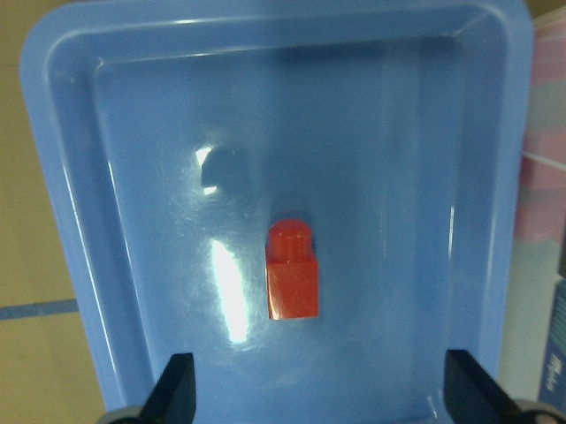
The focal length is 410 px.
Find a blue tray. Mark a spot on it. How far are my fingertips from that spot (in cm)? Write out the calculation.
Where the fingertips would meet: at (317, 360), depth ≈ 16.0 cm
Blue tray: at (133, 177), depth ≈ 24.5 cm
Ahead = object depth − fingertip depth = 24.5 − 16.0 = 8.5 cm
Right of the fingertips ≈ -10.3 cm
Down from the fingertips ≈ -7.9 cm
Straight-line distance = √(ahead² + right² + down²) = √(8.5² + (-10.3)² + (-7.9)²) = 15.5 cm
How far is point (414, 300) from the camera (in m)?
0.285
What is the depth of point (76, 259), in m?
0.231
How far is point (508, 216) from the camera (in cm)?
23.5
